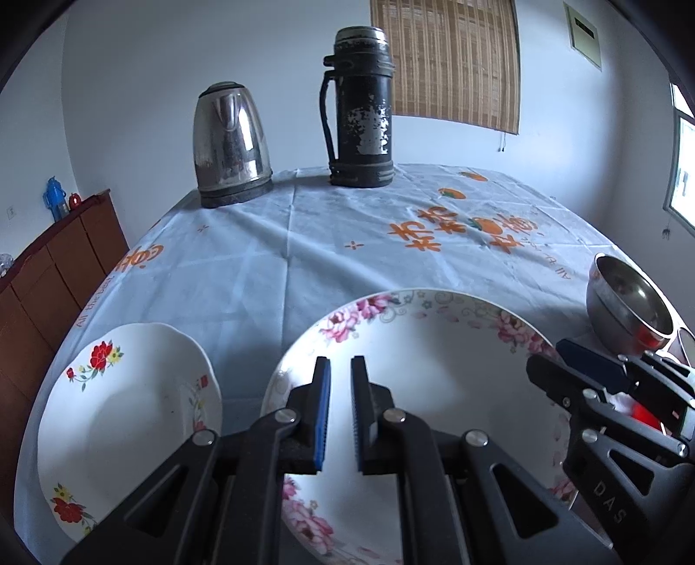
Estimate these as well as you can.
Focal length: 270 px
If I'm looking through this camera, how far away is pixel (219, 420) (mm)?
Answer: 114 millimeters
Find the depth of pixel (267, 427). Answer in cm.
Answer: 7.0 centimeters
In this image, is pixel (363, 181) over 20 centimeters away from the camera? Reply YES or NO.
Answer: YES
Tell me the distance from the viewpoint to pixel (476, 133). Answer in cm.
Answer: 148.2 centimeters
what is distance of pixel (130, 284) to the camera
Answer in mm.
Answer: 265 millimeters
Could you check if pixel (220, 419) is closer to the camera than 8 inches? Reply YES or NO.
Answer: YES
